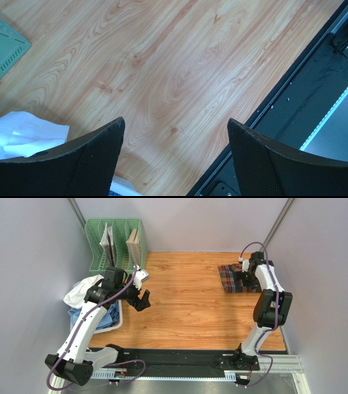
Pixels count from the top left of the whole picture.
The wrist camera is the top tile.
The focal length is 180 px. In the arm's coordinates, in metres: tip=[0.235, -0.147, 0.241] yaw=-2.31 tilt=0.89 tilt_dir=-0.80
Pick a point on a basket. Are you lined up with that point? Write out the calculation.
Basket: at (11, 48)
Where the gripper would land if it went straight down: (168, 109)
Error right in the image ≈ -0.289 m
Error up in the image ≈ 0.110 m
Image right, in the arm's axes = (cos(yaw), sin(yaw)) = (cos(-2.31), sin(-2.31)) = (-0.674, -0.739)
Image up, in the arm's axes = (-sin(yaw), cos(yaw)) = (0.739, -0.674)
Move = error right × image right + error up × image up = -0.289 × (-0.674, -0.739) + 0.110 × (0.739, -0.674) = (0.276, 0.139) m
Target = tip + move = (0.235, -0.147) + (0.276, 0.139) = (0.511, -0.008) m
Length of the move = √(0.276² + 0.139²) = 0.309 m
Lined up (within 0.02 m)? 0.309 ≥ 0.02, so no
